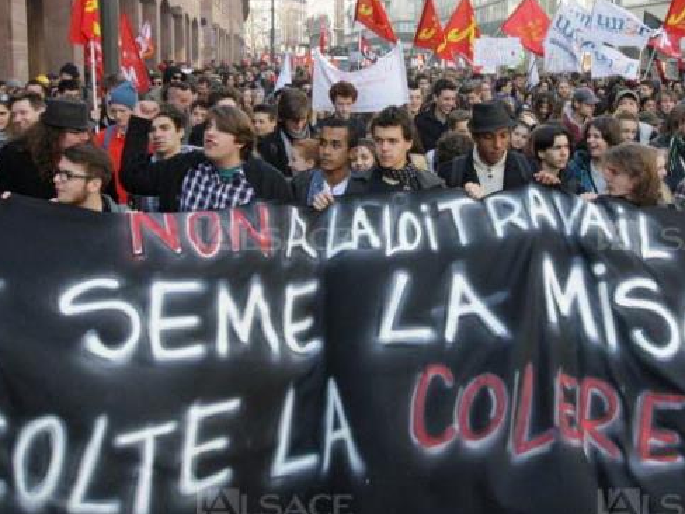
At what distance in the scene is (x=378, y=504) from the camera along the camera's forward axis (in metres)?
3.48

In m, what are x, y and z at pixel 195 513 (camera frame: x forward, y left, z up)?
(3.36, 0.52, -0.90)

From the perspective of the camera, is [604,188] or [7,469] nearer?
[7,469]

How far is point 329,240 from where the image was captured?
11.8ft

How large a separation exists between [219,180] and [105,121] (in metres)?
6.34

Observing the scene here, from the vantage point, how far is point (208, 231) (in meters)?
3.51

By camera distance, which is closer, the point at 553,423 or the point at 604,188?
the point at 553,423

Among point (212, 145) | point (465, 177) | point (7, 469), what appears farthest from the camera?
point (465, 177)

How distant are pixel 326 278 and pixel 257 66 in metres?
33.3

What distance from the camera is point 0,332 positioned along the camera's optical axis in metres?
3.23

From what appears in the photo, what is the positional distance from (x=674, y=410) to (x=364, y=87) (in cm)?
497

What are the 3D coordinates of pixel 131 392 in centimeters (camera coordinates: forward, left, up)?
(331, 74, -47)

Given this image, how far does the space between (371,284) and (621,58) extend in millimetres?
11134

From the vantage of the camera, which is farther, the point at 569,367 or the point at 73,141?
the point at 73,141

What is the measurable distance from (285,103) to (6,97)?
2290mm

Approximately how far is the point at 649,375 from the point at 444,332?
0.82m

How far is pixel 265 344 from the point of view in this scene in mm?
3445

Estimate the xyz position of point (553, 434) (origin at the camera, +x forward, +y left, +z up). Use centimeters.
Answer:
(359, -79, -66)

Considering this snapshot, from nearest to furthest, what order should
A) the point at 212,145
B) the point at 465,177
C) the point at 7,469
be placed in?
the point at 7,469, the point at 212,145, the point at 465,177

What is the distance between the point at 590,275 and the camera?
370 cm

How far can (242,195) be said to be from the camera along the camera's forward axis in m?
4.66

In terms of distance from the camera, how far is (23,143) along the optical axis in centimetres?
495

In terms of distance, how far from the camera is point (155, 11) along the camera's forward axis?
28374mm
